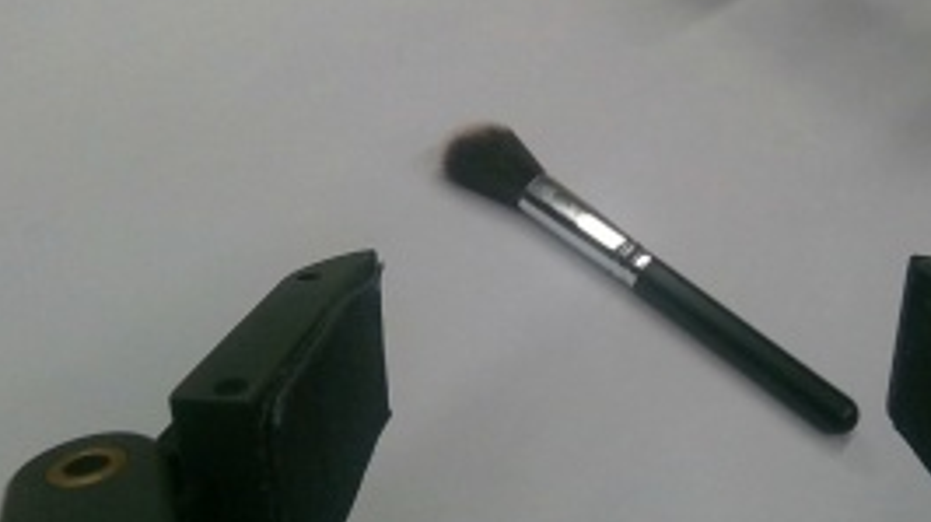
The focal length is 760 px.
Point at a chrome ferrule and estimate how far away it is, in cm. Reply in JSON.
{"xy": [551, 204], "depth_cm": 24.4}
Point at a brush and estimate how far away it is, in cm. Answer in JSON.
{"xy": [495, 166], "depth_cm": 24.6}
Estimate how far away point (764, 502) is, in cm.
20.5
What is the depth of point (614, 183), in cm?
26.7
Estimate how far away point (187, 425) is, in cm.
6.9
